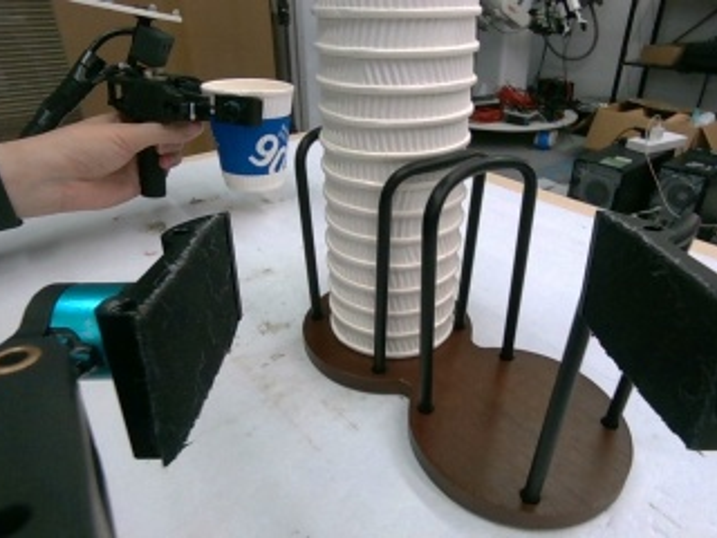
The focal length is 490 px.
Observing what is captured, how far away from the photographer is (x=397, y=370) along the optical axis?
10.75 inches

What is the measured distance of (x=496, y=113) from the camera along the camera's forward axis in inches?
114.06

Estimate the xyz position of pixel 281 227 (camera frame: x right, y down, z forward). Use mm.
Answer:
(-73, -39, 463)

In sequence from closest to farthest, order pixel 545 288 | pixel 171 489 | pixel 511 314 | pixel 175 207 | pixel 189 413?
pixel 189 413
pixel 171 489
pixel 511 314
pixel 545 288
pixel 175 207

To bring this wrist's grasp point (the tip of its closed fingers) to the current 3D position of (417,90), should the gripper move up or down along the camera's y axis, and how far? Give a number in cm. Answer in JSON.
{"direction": "up", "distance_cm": 8.3}

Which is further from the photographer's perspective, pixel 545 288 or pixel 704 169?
pixel 704 169

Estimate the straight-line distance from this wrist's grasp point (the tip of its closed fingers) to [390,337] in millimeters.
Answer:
165

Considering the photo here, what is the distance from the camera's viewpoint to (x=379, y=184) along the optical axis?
228mm

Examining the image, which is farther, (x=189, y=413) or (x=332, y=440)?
(x=332, y=440)

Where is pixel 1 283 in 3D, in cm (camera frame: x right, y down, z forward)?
(-28.0, 1.1, 38.7)

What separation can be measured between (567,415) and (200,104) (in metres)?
0.346

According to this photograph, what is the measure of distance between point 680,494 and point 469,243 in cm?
15.5

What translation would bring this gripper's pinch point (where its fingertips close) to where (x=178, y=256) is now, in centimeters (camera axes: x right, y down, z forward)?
(-4.4, -0.9, -2.5)

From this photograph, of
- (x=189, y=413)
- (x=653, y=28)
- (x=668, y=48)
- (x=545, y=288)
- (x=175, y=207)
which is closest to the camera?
(x=189, y=413)

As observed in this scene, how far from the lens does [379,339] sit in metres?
0.260

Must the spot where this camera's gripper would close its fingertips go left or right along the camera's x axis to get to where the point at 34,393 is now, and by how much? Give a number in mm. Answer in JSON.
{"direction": "left", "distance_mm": 51}

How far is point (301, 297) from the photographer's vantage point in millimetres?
361

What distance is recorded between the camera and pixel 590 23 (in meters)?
3.162

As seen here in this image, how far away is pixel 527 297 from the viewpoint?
1.154ft

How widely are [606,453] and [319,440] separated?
13.6 centimetres

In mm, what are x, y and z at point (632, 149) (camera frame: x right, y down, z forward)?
(925, -404, 1606)

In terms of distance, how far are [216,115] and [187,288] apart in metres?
0.349

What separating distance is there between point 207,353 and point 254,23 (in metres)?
2.150

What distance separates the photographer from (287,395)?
0.274 m

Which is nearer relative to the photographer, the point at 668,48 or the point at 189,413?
the point at 189,413

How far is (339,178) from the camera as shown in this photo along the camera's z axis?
24.0cm

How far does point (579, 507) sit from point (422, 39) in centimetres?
20.5
